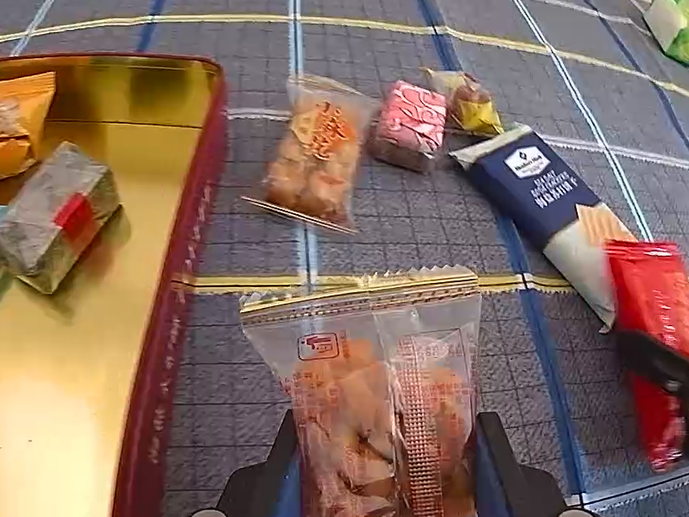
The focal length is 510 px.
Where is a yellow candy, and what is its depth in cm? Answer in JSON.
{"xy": [468, 106], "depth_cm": 27.7}
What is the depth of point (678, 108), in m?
0.39
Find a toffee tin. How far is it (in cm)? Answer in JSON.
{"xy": [166, 330], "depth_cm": 16.4}
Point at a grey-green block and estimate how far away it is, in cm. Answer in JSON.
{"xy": [58, 218], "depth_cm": 18.0}
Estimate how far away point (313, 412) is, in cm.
11.2
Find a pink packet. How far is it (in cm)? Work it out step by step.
Location: (410, 127)
Edges: (377, 115), (443, 139)
Size in pixels = √((443 - 377)² + (139 - 115)²) = 70 px
Real size ≈ 3.7 cm
Depth = focal length · real size / size in pixels = 510 · 3.7 / 70 = 27.0 cm
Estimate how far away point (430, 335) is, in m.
0.12
